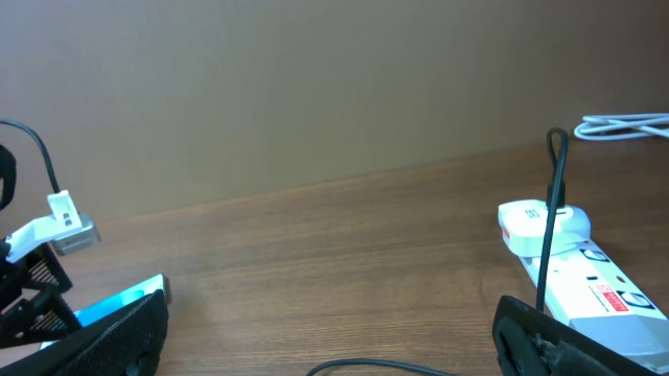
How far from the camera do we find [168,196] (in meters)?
0.689

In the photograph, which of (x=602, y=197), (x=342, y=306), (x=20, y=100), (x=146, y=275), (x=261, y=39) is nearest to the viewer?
(x=342, y=306)

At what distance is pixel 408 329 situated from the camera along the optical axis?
0.306 metres

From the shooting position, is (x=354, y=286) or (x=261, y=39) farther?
(x=261, y=39)

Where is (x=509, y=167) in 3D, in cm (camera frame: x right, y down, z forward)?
(28.1, -3.1, 53.1)

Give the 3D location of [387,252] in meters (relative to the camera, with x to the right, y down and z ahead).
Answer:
(0.068, 0.079, 0.414)

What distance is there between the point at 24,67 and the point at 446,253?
762 mm

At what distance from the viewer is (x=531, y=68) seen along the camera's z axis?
0.528 meters

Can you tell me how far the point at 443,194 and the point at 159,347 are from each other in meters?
0.464

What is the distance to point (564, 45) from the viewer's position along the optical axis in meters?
0.509

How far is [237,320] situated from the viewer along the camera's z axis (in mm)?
368

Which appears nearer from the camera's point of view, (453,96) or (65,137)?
(453,96)

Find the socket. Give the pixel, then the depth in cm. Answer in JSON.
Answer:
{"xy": [580, 266], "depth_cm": 29.2}

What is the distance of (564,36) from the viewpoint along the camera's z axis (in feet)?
1.655

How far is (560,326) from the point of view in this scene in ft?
0.237

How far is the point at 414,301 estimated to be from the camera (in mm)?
334

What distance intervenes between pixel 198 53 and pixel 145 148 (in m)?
0.217

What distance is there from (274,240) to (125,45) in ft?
1.357
